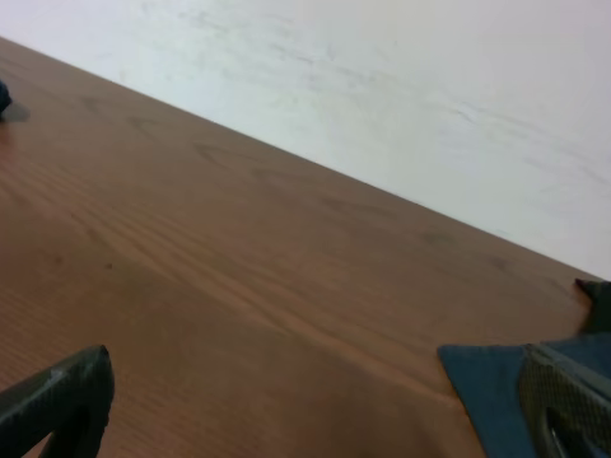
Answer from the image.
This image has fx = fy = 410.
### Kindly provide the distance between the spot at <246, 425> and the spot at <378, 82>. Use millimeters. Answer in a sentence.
The segment joining the spot at <246, 425> and the spot at <378, 82> has a length of 446mm.

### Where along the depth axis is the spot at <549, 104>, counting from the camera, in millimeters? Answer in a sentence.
The scene depth at the spot at <549, 104> is 490mm.

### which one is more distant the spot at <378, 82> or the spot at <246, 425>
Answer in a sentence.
Between the spot at <378, 82> and the spot at <246, 425>, the object deeper in the scene is the spot at <378, 82>.

